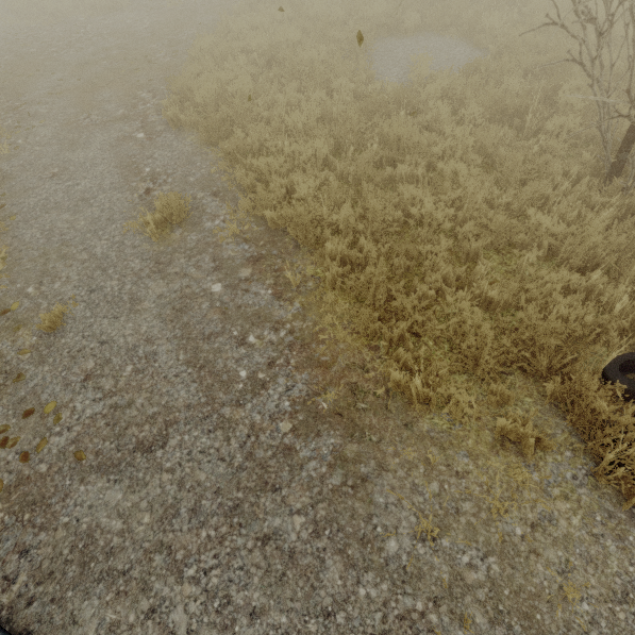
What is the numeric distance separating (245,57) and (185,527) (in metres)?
9.81

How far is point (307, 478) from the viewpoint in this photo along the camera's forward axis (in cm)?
317

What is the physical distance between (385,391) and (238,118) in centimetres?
618

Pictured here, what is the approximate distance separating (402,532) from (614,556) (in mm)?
1617

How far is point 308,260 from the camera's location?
16.2ft

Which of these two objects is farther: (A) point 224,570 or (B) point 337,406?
(B) point 337,406

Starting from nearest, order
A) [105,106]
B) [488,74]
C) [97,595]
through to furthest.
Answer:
[97,595]
[488,74]
[105,106]

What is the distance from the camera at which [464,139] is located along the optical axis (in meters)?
5.38

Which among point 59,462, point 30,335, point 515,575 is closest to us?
point 515,575

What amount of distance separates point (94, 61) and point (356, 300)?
11641 mm

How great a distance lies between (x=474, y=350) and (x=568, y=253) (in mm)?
2140

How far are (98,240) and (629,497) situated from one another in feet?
23.8

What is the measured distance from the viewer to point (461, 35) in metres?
9.21

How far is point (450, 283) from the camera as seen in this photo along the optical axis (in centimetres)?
433

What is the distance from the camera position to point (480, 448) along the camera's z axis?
124 inches

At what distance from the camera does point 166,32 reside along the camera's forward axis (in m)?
11.2

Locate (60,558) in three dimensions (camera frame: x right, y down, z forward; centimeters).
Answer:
(-229, 215, 299)

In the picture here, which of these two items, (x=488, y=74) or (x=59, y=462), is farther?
(x=488, y=74)

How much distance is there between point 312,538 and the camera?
2831 mm

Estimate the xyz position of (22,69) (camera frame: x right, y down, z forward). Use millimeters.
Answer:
(-8629, -7244, 10235)

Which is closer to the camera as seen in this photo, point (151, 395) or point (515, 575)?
point (515, 575)

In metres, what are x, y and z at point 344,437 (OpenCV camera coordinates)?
(0.27, 1.22, 3.41)

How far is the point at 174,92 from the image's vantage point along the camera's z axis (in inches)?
317
